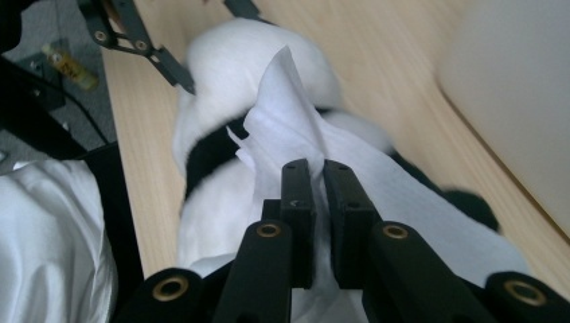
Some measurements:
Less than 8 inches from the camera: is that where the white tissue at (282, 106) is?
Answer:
yes
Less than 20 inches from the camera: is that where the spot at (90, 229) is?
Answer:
yes
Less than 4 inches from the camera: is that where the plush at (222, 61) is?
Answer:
no
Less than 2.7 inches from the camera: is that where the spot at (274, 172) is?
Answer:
no
